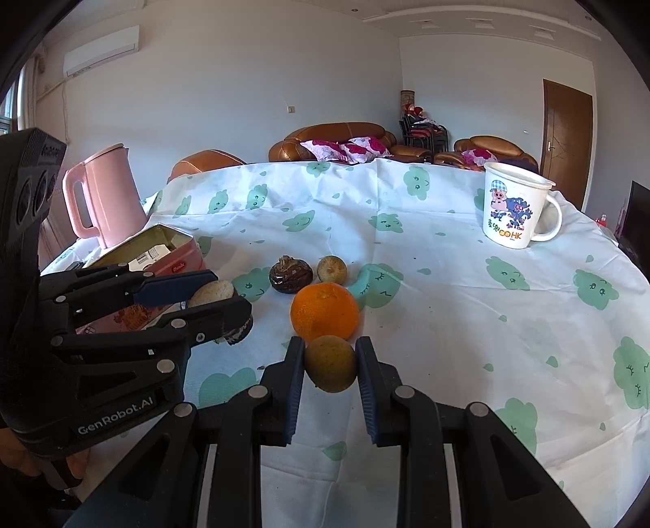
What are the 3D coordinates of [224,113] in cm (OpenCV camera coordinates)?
(-109.2, -174.4, 202.0)

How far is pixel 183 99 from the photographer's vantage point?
1.65m

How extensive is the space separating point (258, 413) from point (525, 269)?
0.30 meters

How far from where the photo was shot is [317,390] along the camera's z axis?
0.14 meters

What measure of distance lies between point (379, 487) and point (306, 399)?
68 millimetres

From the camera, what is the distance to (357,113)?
3127 mm

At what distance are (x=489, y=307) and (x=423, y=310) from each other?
0.211ft

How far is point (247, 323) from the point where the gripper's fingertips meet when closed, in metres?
0.06

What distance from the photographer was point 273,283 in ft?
0.72

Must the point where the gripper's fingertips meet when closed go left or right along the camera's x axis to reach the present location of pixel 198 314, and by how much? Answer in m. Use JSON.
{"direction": "left", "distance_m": 0.064}

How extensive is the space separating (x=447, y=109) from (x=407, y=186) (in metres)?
4.36

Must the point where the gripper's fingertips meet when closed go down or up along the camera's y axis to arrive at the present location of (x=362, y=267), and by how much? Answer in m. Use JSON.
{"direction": "up", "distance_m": 0.048}

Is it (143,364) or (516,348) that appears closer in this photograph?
(143,364)

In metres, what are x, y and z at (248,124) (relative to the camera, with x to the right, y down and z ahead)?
(-0.875, -1.713, 2.263)

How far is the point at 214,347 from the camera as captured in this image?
0.17m

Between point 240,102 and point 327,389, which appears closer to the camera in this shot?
point 327,389

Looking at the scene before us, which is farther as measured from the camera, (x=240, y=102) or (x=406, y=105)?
(x=406, y=105)

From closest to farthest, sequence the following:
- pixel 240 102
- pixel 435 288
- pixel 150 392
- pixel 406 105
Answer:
pixel 150 392 < pixel 435 288 < pixel 240 102 < pixel 406 105

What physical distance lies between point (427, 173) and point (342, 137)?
292.2 centimetres

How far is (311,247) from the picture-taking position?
0.29m

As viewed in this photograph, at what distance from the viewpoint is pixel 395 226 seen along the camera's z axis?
1.029ft

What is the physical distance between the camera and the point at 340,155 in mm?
2381

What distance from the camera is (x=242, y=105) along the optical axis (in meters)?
2.10

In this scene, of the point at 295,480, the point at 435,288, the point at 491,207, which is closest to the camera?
the point at 295,480

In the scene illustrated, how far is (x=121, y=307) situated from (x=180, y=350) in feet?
0.23

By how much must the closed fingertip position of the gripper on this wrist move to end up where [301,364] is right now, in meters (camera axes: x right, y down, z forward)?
(-0.012, 0.000, -0.027)

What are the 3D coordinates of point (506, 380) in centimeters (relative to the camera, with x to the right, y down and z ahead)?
(11.9, 6.7, 12.5)
